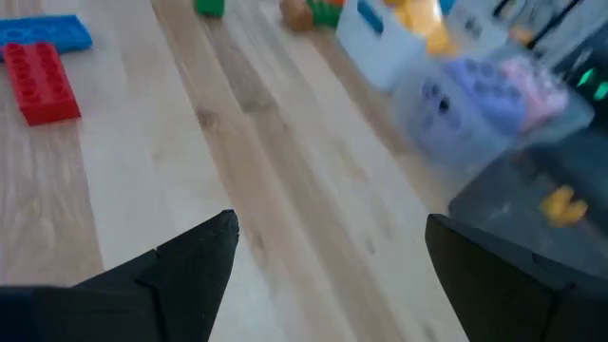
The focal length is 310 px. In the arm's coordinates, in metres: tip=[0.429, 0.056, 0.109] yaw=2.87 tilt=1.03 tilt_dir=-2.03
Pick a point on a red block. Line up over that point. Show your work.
Red block: at (36, 72)
Going straight down, the gripper lands at: (264, 307)
Error right in the picture ≈ -0.184 m
Error up in the picture ≈ 0.141 m
Picture right, in the arm's axes = (cos(yaw), sin(yaw)) = (cos(2.87), sin(2.87)) = (-0.963, 0.268)
Picture up, in the arm's axes = (-sin(yaw), cos(yaw)) = (-0.268, -0.963)
Move = error right * picture right + error up * picture up = -0.184 * (-0.963, 0.268) + 0.141 * (-0.268, -0.963) = (0.139, -0.185) m
New position = tip + move = (0.429, 0.056) + (0.139, -0.185) = (0.568, -0.129) m
Distance to move = sqrt(0.139^2 + (-0.185)^2) = 0.231 m
Lined up to begin with (within 0.02 m)? 0.231 >= 0.02, so no
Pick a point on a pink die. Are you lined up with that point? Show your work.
Pink die: at (543, 89)
Going straight down, the gripper lands at: (264, 307)
Error right in the picture ≈ 0.275 m
Error up in the picture ≈ 0.222 m
Picture right, in the arm's axes = (cos(yaw), sin(yaw)) = (cos(2.87), sin(2.87)) = (-0.963, 0.268)
Picture up, in the arm's axes = (-sin(yaw), cos(yaw)) = (-0.268, -0.963)
Move = error right * picture right + error up * picture up = 0.275 * (-0.963, 0.268) + 0.222 * (-0.268, -0.963) = (-0.324, -0.140) m
New position = tip + move = (0.429, 0.056) + (-0.324, -0.140) = (0.105, -0.084) m
Distance to move = sqrt((-0.324)^2 + (-0.140)^2) = 0.353 m
Lined up (within 0.02 m)? 0.353 >= 0.02, so no
